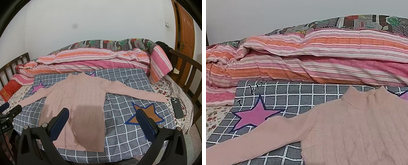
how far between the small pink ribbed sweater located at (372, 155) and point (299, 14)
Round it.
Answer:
Just about 0.74 m.
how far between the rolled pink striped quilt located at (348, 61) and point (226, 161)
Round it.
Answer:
Just about 0.47 m.
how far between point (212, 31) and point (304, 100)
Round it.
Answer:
Just about 0.96 m.
